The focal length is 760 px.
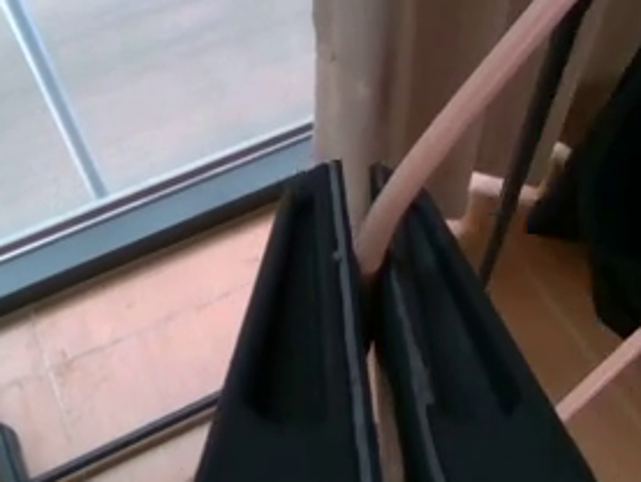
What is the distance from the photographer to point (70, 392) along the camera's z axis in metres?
1.260

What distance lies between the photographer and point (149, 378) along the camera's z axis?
1.274 meters

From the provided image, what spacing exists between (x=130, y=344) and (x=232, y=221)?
0.304 m

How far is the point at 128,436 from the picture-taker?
120.5 centimetres

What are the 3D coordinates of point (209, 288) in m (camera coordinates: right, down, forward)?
(-0.203, 0.085, 1.367)

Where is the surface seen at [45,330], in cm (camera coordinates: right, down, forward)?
(-48.9, 15.7, 132.8)

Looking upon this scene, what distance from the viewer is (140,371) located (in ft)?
4.198

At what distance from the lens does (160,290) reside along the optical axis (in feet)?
4.479

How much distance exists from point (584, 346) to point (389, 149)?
0.506 metres

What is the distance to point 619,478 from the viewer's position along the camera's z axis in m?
1.179

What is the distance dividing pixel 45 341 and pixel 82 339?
65mm

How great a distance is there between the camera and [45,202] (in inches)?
53.94

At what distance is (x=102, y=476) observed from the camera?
1.187 meters

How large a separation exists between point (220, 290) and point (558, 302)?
1.969ft

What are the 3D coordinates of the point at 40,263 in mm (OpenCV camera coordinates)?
(-507, 39, 1351)

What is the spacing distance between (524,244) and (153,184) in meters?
0.706

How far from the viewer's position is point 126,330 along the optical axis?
1.325 m
